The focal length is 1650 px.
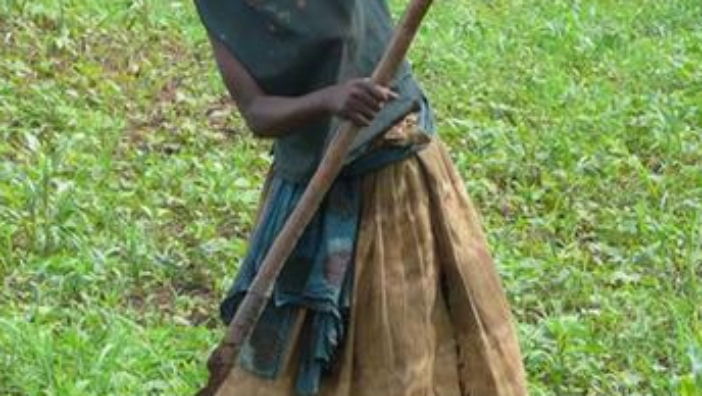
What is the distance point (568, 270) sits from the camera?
15.0 ft

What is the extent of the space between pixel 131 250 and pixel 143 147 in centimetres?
130

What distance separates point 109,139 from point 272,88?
10.4 feet

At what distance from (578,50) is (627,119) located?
1.29 metres

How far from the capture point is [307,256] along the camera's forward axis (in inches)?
114

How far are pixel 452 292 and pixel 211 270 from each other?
1934 millimetres

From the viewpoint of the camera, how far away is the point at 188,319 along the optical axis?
4472mm

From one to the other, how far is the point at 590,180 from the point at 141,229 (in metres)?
1.49

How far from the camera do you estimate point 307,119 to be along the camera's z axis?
2.77 m

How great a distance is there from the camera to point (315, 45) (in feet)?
9.34

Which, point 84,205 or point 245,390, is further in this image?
point 84,205

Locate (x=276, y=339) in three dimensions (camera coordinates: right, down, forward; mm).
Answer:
(-130, 247, 2889)

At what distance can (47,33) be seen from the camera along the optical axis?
24.0 ft

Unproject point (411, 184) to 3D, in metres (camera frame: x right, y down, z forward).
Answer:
(0.11, -0.02, 2.93)

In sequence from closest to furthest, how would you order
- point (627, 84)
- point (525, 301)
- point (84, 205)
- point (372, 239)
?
1. point (372, 239)
2. point (525, 301)
3. point (84, 205)
4. point (627, 84)

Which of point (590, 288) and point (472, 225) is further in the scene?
point (590, 288)

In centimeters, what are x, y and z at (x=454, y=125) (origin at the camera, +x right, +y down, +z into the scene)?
(38, -27, 605)

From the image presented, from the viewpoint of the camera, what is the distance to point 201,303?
459 cm

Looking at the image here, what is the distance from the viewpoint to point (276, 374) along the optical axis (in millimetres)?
2875

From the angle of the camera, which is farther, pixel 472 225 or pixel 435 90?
pixel 435 90

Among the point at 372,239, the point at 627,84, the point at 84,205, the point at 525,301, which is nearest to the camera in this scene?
the point at 372,239

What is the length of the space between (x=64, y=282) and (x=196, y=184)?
103 centimetres

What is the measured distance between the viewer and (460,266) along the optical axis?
2952 mm
